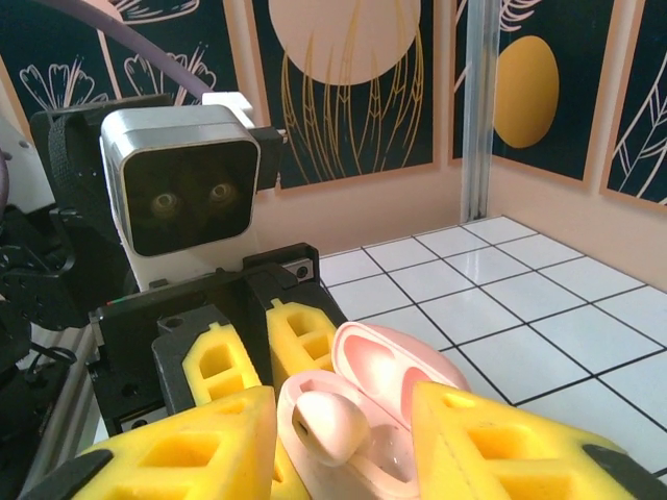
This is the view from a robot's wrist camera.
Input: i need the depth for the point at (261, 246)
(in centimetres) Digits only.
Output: 77
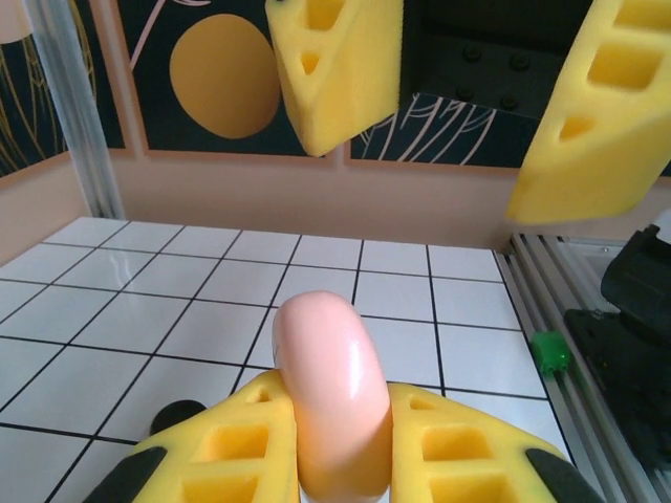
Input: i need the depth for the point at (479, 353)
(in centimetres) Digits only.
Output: 44
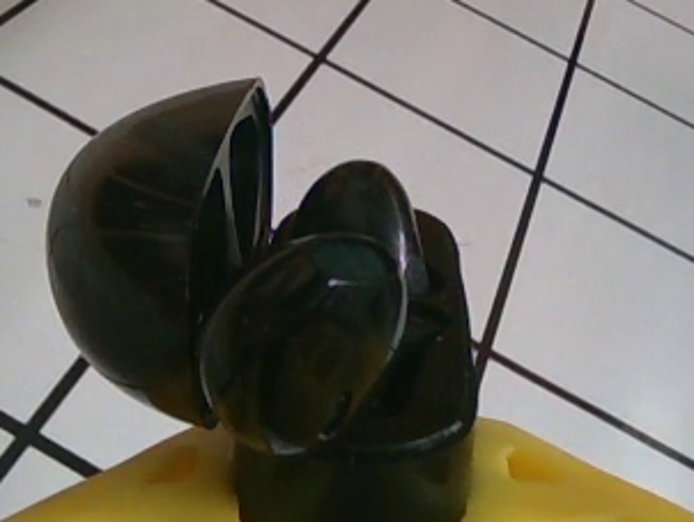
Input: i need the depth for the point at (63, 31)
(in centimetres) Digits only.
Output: 32
